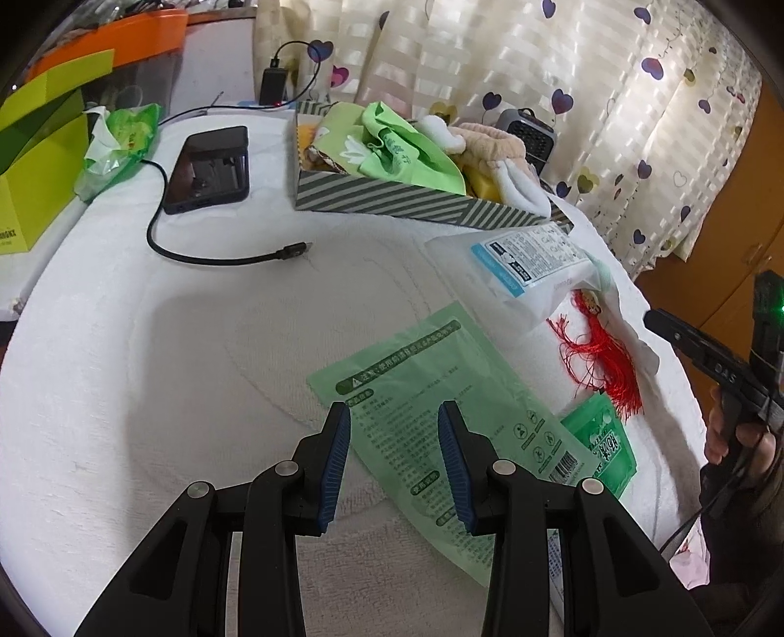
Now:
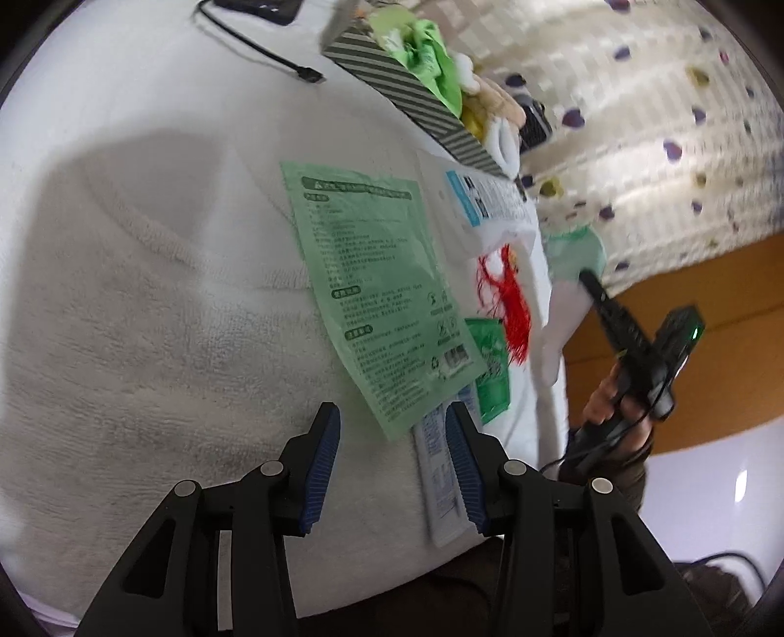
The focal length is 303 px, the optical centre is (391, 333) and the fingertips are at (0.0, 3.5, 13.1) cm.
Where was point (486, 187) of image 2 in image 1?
[518, 244]
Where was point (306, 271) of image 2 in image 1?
[378, 484]
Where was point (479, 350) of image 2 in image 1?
[587, 444]
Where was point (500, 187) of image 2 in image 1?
[535, 236]
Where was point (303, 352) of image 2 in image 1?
[401, 555]
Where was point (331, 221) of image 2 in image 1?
[384, 416]
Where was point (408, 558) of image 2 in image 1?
out of view
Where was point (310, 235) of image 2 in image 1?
[368, 446]
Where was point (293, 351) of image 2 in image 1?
[391, 559]
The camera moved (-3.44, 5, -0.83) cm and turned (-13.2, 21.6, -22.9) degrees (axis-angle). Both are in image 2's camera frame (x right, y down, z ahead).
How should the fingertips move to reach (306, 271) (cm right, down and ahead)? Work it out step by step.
Match in image 1: (378, 484)
Lens distortion: too large to triangulate
Depth ≈ 12.7 cm
Right of the camera ≈ -3.7 cm
Down from the camera ≈ -2.7 cm
From the fingertips = (right, down, depth) - fingertips = (-3.7, -2.7, 12.7) - (0.0, 3.5, 13.1) = (-3.7, -6.2, -0.4) cm
Between the fingers? no
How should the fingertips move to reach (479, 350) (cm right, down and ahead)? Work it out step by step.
Match in image 1: (587, 444)
Lens distortion: too large to triangulate
Depth ≈ 21.6 cm
Right of the camera ≈ 6.5 cm
Down from the camera ≈ 1.3 cm
From the fingertips = (right, down, depth) - fingertips = (6.5, 1.3, 21.6) - (0.0, 3.5, 13.1) = (6.5, -2.2, 8.5) cm
Between the fingers? no
